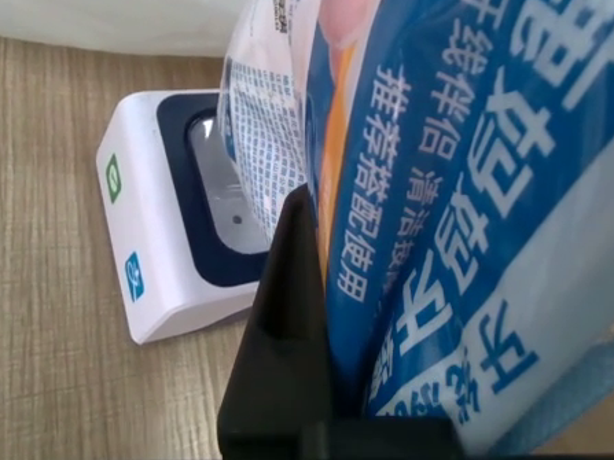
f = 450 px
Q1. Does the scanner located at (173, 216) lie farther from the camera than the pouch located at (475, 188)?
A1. yes

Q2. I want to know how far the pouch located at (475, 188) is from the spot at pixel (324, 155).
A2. 3.0 centimetres

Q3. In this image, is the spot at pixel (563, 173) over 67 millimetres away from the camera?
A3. no

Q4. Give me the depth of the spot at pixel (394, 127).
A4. 6.3 centimetres

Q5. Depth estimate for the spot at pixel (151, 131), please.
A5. 17.7 centimetres

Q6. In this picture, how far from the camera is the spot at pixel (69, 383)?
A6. 17.5 centimetres

